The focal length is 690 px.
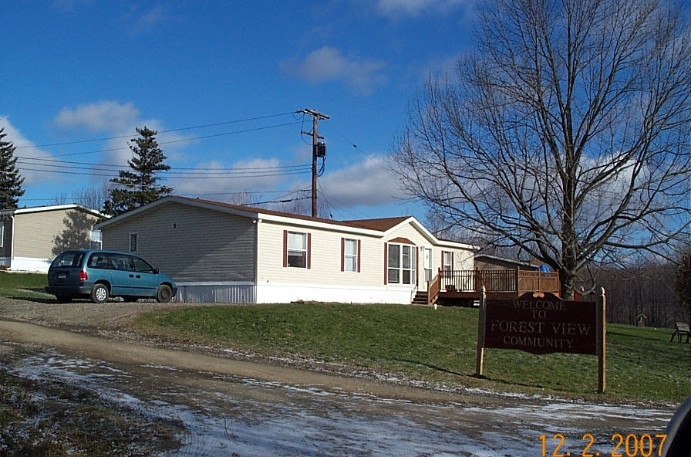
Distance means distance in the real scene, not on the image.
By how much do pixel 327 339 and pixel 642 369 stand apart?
7.75m

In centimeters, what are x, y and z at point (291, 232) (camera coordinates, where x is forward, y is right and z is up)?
(2519, -196, -16)

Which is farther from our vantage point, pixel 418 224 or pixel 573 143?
pixel 418 224

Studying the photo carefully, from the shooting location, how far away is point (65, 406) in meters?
7.43

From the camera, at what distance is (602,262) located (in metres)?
25.0

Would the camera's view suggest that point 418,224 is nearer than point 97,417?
No

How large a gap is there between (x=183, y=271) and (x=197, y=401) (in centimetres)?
1784

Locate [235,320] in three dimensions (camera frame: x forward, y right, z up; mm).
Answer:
(18109, -2896, -2428)

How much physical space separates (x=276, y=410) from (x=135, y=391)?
1975mm

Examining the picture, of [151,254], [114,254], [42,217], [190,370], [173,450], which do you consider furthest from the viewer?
[42,217]

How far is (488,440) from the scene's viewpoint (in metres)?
6.65

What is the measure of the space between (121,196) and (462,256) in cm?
2938

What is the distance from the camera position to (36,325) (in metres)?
15.9

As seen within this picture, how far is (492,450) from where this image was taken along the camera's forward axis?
20.4 feet

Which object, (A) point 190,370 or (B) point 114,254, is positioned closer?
(A) point 190,370

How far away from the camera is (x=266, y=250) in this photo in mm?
23859

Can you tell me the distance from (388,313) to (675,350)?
983cm

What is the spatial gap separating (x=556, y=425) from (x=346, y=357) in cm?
689

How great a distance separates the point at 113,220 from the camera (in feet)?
90.9

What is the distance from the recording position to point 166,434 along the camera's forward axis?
20.9ft

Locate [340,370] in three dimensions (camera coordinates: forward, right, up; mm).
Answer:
(12625, -92, -2600)

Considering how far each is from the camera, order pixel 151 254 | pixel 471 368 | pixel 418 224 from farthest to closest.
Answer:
pixel 418 224 → pixel 151 254 → pixel 471 368

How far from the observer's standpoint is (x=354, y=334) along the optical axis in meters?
17.6
